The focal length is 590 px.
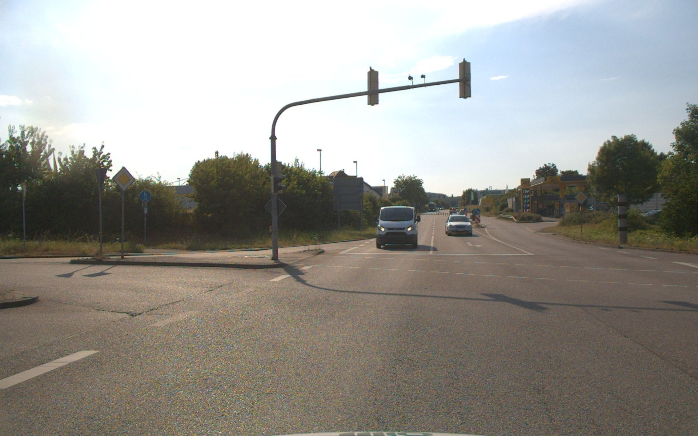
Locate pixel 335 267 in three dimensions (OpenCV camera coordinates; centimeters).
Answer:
(-59, 153, 1759)

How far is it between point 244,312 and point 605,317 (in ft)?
18.6

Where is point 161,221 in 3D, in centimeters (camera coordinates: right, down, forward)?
(-1191, 40, 3623)

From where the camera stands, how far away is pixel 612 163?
54.9 m

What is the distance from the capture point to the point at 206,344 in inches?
277

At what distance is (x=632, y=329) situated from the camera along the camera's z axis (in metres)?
8.04

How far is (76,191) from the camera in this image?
34741 millimetres

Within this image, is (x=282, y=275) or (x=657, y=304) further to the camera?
(x=282, y=275)

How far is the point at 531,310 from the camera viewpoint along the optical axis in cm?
974

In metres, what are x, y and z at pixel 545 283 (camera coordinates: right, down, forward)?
(4.36, 1.51, 13.44)

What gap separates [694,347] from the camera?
6933 millimetres

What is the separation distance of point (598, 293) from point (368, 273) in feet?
20.0

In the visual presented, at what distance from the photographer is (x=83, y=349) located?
6871mm

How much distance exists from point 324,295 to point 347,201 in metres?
36.9

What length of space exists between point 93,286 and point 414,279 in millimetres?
7393

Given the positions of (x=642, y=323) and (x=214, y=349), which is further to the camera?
(x=642, y=323)

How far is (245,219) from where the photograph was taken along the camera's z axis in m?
39.9

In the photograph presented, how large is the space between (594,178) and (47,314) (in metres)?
54.2

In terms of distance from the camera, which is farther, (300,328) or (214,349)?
(300,328)

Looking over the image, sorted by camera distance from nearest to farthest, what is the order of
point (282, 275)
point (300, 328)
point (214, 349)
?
1. point (214, 349)
2. point (300, 328)
3. point (282, 275)

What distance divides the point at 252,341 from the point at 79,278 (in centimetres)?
975

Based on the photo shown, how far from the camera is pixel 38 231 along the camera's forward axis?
34.8 meters

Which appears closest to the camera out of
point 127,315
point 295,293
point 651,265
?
point 127,315
